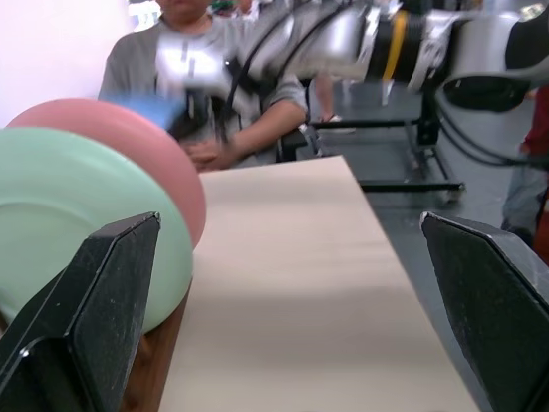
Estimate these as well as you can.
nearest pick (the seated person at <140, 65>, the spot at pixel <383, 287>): the spot at pixel <383, 287>
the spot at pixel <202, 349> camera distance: 325 millimeters
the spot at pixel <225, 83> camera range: 393 millimeters
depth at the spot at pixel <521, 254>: 74 millimeters
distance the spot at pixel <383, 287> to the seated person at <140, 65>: 799 millimeters
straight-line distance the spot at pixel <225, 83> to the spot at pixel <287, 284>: 211 millimeters
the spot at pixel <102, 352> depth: 66 millimeters
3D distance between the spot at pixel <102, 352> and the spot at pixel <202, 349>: 278 millimeters
